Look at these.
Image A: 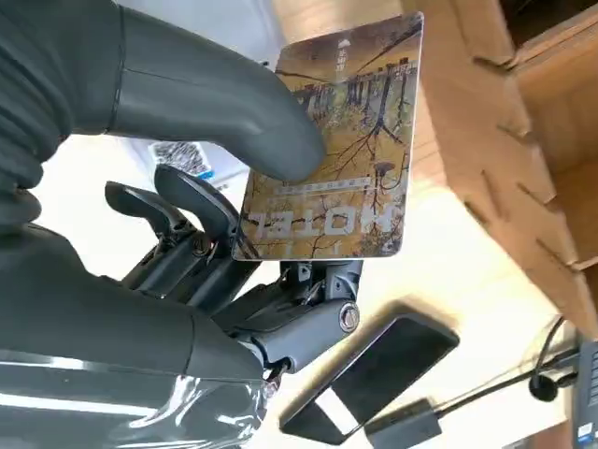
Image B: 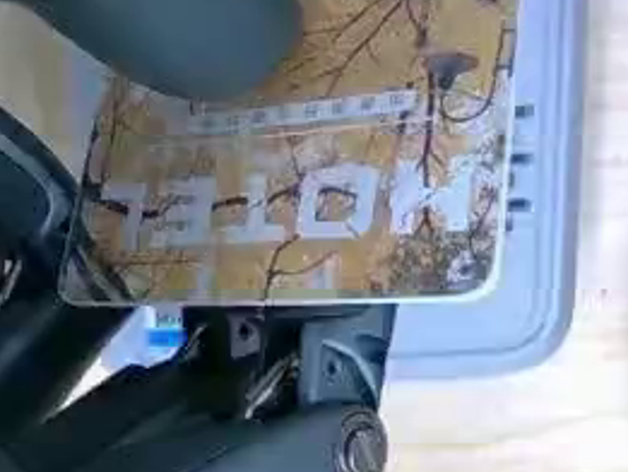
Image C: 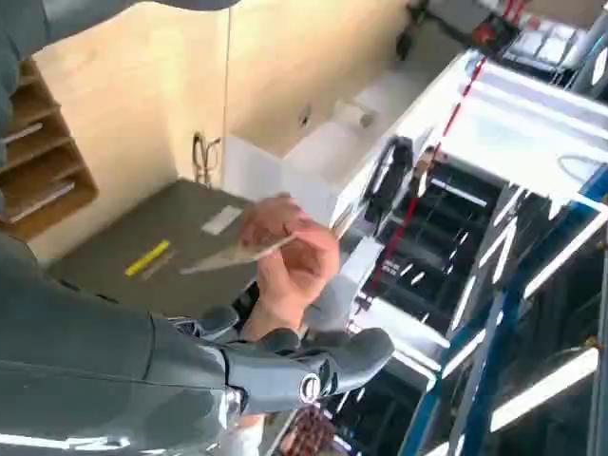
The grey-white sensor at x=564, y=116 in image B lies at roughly 20.0 centimetres from the camera.
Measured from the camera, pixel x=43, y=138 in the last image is 32.9 centimetres away.
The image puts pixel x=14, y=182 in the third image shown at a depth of 32.5 centimetres.
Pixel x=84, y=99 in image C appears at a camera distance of 46.8 centimetres.
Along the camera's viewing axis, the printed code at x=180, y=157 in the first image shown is 21.9 centimetres out.
